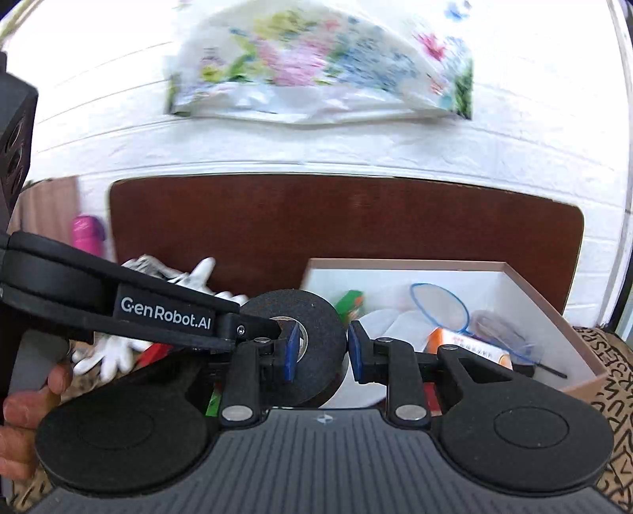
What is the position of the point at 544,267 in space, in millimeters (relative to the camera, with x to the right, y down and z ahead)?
(364, 17, 392)

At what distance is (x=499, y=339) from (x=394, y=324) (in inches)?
5.52

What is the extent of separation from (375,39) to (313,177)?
20.6 cm

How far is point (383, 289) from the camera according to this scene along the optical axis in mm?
412

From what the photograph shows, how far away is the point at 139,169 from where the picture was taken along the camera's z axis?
1.390ft

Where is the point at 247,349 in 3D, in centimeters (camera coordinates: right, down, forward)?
(-2.4, 2.9, 8.7)

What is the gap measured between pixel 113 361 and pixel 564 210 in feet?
2.385

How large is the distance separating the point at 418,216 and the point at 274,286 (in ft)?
0.772

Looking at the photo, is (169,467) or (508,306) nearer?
(169,467)

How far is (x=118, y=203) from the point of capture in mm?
432

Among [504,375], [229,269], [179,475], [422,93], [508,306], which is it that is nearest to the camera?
[179,475]

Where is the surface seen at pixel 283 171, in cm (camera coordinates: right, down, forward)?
(-6.1, -12.6, 41.8)

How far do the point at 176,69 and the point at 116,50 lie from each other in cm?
22.3

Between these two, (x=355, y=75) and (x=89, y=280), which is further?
(x=355, y=75)

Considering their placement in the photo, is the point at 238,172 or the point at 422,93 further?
the point at 238,172

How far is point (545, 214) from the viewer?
36.9cm

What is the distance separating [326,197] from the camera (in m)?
0.398

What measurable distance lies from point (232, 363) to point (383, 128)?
1.297ft

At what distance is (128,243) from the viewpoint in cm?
45.3

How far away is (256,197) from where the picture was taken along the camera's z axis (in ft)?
1.337

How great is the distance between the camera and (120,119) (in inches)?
15.59

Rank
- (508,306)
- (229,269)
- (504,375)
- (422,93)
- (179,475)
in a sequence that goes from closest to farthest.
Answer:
(179,475) < (504,375) < (422,93) < (508,306) < (229,269)

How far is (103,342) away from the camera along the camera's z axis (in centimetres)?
35.6
